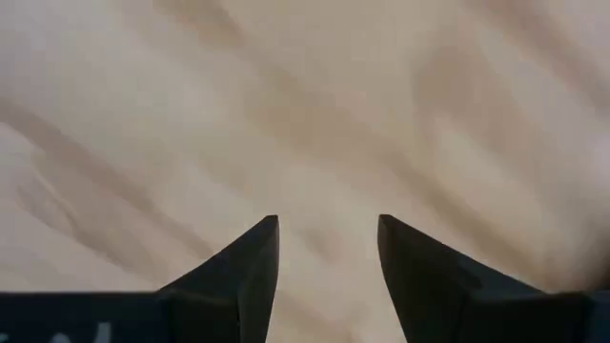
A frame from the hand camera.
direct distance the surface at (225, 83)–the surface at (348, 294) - 18 cm
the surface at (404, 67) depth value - 21 cm
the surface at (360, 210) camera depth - 23 cm
